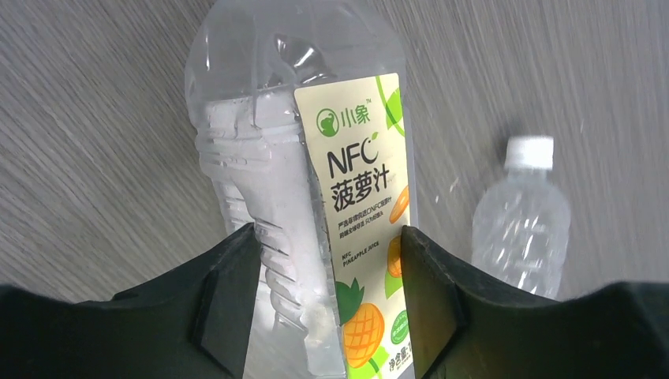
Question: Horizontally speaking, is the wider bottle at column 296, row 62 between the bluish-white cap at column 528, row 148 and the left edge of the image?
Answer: yes

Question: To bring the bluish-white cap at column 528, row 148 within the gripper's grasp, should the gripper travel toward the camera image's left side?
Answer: no

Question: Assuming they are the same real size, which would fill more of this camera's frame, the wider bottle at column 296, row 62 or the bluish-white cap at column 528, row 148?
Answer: the wider bottle

